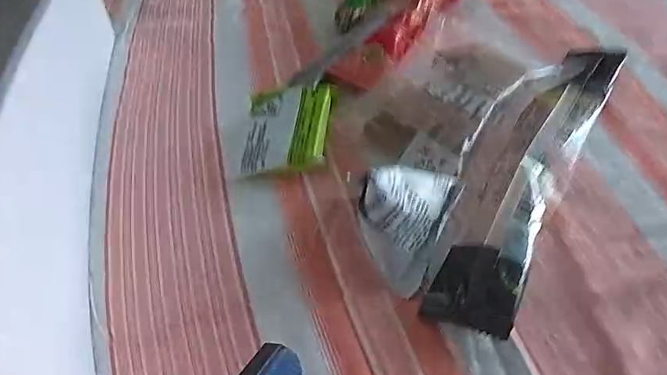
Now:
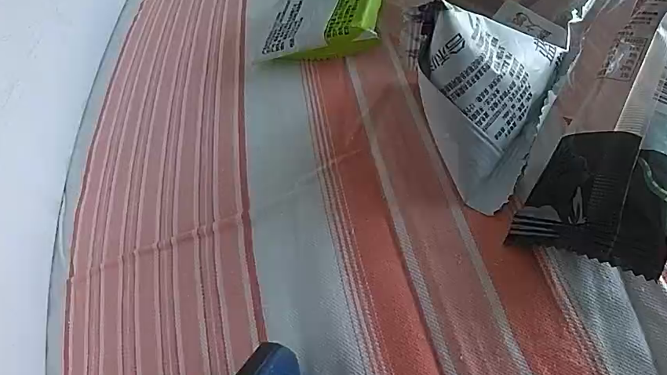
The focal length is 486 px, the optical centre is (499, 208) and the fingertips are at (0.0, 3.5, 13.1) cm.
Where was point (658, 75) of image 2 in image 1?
[518, 199]
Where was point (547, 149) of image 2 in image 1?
[442, 255]
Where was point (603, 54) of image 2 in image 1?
[482, 179]
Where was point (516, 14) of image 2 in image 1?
[424, 147]
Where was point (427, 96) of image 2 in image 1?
[363, 223]
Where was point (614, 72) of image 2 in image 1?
[489, 195]
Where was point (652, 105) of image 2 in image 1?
[511, 223]
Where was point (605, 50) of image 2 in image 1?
[484, 175]
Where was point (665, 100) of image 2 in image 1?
[521, 219]
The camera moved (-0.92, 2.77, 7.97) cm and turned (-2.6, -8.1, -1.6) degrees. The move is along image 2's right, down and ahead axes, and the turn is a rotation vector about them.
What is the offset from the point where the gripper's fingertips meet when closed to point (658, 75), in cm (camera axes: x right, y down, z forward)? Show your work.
In image 1: (518, 199)
Lens distortion: too large to triangulate
Depth by eye: about 14.4 cm
Right of the camera: about 5.0 cm
Down from the camera: about -4.2 cm
From the fingertips = (right, down, depth) - fingertips = (5.0, -4.2, 14.4) - (0.0, 3.5, 13.1) = (5.0, -7.7, 1.3) cm
Is that point where the fingertips would close? no
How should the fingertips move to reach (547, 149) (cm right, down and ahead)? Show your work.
In image 1: (442, 255)
Lens distortion: small
With the camera's turn undone = (442, 255) rotated by (2.6, 8.1, 1.6) degrees = (510, 232)
Parallax in y = 232 - 149 = 83 px
Pixels from centre = 232 - 208 = 24 px
Depth = (focal length * move down - pixels from centre * move ahead) / parallax = (486 * 2.77 - 24 * 7.97) / 83 = (1346.22 - 191.28) / 83 = 1154.94 / 83 = 13.9 cm
Right of the camera = (x - centre x) * depth / focal length = (547 - 499) * 13.9 / 486 = 1.4 cm
Down from the camera = (y - centre y) * depth / focal length = (149 - 208) * 13.9 / 486 = -1.7 cm
From the fingertips = (right, down, depth) - fingertips = (1.4, -1.7, 13.9) - (0.0, 3.5, 13.1) = (1.4, -5.2, 0.8) cm
Is that point where the fingertips would close? no
